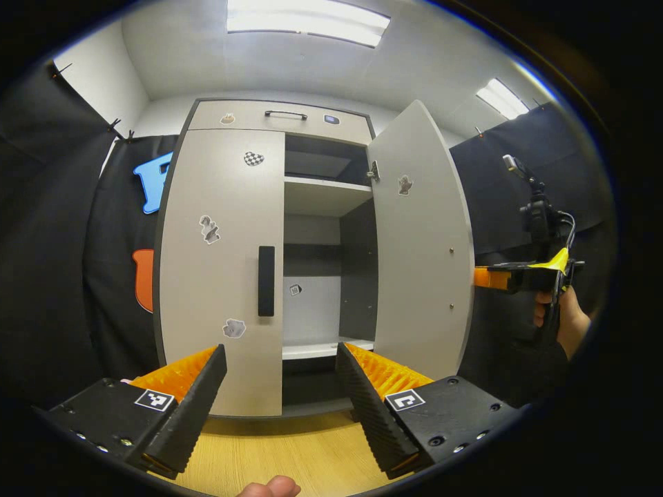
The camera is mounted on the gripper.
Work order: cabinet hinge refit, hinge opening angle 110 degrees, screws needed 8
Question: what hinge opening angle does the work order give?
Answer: The hinge opening angle is 110 degrees.

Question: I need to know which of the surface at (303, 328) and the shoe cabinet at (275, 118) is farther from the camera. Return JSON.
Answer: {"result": "surface at (303, 328)"}

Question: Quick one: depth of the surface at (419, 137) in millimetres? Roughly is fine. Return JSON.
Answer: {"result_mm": 337}

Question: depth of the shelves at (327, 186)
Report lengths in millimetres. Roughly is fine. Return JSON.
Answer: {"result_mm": 473}

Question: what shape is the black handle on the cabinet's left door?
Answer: It's a tall, upright rectangle.

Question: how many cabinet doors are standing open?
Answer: One cabinet door is open.

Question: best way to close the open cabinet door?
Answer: push gently, keep fingers clear

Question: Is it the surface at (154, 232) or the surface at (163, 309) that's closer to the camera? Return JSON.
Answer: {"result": "surface at (163, 309)"}

